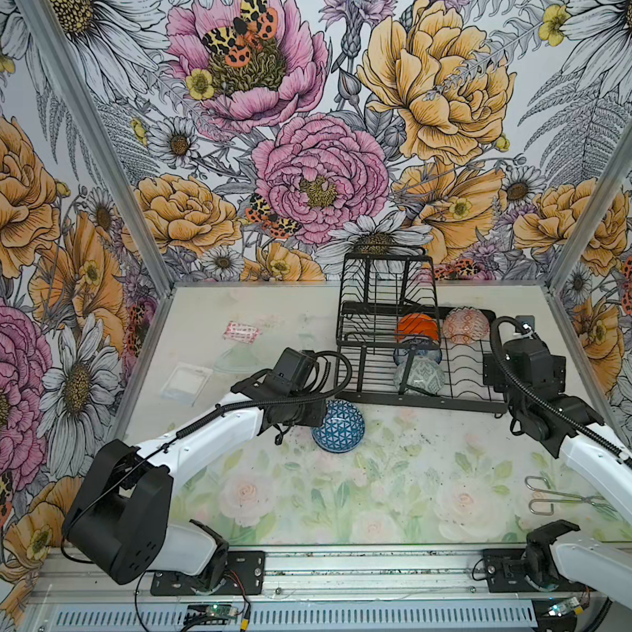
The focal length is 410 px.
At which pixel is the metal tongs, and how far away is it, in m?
(526, 478), 0.868 m
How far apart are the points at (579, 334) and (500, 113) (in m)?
0.652
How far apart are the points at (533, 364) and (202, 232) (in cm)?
92.1
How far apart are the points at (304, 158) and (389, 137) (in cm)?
20.5
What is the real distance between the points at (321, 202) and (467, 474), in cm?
74.0
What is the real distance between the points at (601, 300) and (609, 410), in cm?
28.4
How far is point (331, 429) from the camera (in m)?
0.906
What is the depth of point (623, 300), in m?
0.987
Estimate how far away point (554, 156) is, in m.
0.976
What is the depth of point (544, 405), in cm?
53.6
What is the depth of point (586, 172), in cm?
100.7
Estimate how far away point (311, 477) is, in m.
0.870
